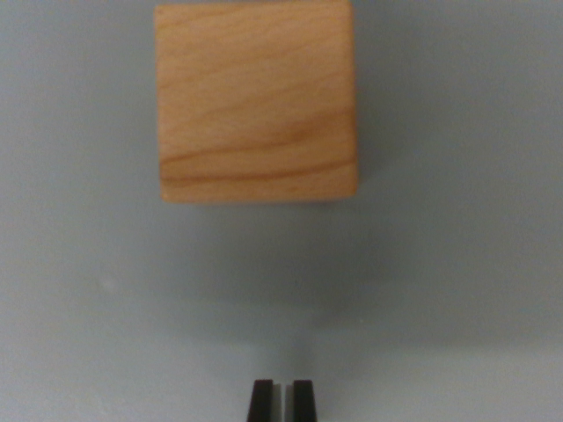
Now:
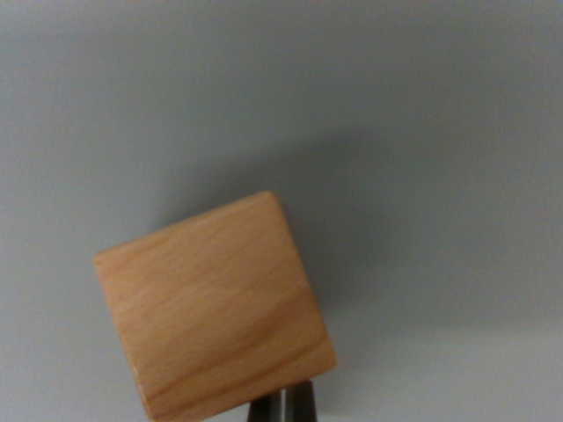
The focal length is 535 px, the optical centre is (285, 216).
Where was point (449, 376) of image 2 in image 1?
[463, 53]
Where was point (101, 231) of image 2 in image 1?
out of view
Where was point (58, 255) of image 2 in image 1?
out of view
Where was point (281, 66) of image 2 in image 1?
out of view
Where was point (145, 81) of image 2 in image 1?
out of view
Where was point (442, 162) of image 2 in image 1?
out of view
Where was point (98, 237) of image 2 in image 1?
out of view
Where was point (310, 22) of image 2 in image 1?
out of view
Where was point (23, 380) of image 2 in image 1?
[35, 53]
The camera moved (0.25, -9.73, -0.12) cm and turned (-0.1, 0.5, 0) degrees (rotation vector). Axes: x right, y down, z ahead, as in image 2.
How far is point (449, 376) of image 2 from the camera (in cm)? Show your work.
Match in image 1: (463, 53)
Lens distortion: small
Corrected for the turn = (463, 53) rotated by (0.1, -0.5, 0) degrees = (458, 52)
Disparity in y = 52 - 376 = -324 px
Pixels from centre = 52 - 216 = -164 px
Depth = (focal length * move down - pixels from centre * move ahead) / disparity = (535 * (-9.73) - (-164) * (-0.12)) / (-324) = (-5205.55 - 19.68) / (-324) = -5225.23 / (-324) = 16.1 cm
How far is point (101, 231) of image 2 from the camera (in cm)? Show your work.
Match in image 1: out of view, so can't triangulate
Depth ≈ 16.1 cm
